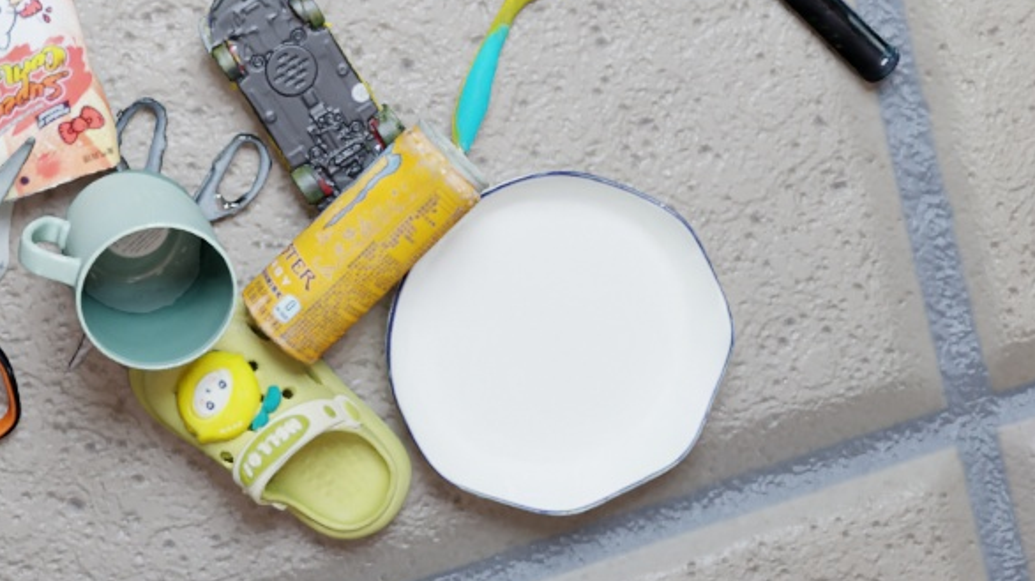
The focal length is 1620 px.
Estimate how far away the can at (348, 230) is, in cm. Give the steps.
Endpoints: (269, 338), (460, 150)
Physical size: about 15.0 cm
Apparent size = sqrt((460 - 269)^2 + (338 - 150)^2) = 268 px
Distance from the camera = focal length * physical size / apparent size = 1620 * 15.0 / 268 = 90.7 cm
